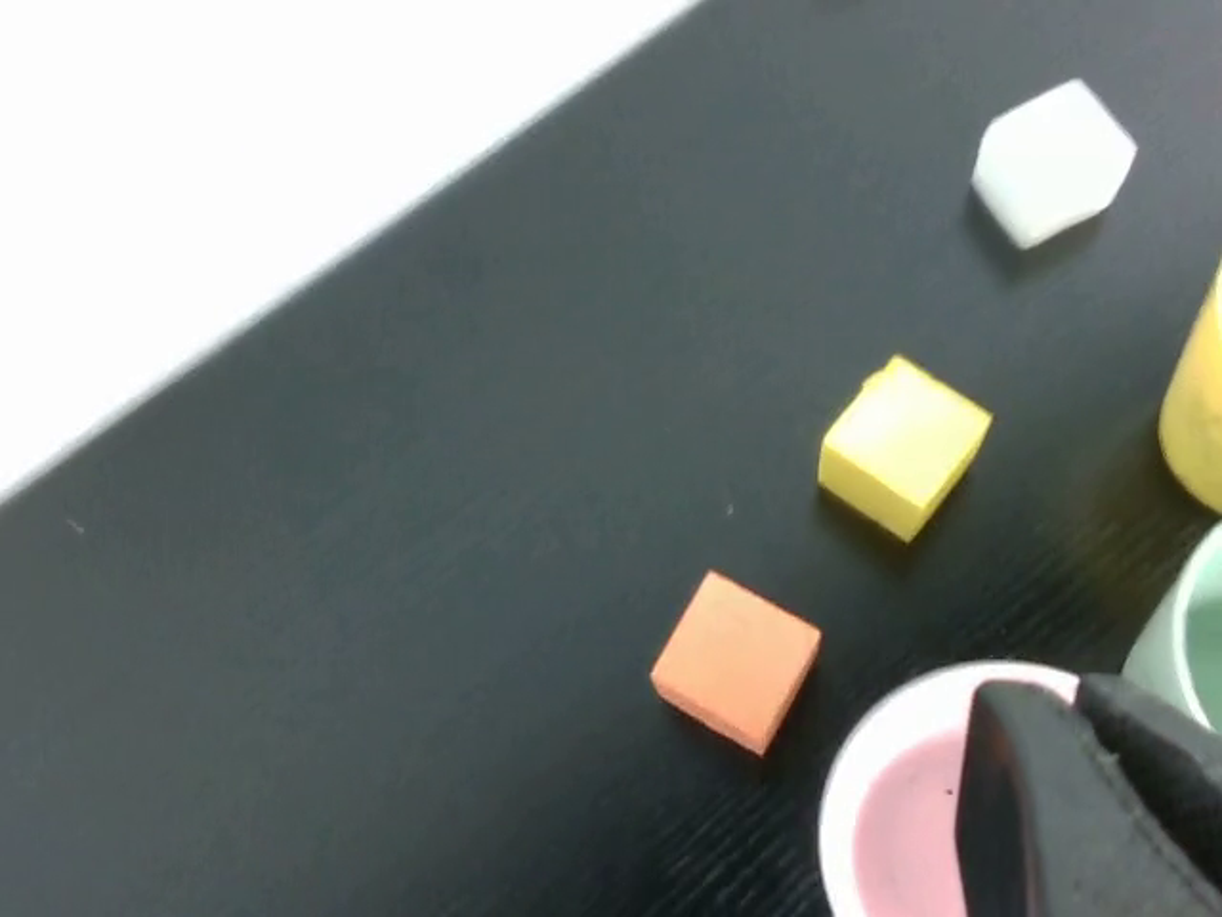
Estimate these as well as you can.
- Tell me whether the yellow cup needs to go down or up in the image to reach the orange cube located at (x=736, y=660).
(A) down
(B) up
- (A) down
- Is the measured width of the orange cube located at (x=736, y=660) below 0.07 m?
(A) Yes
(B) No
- (A) Yes
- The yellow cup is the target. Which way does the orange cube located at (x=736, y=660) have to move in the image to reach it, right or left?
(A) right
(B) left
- (A) right
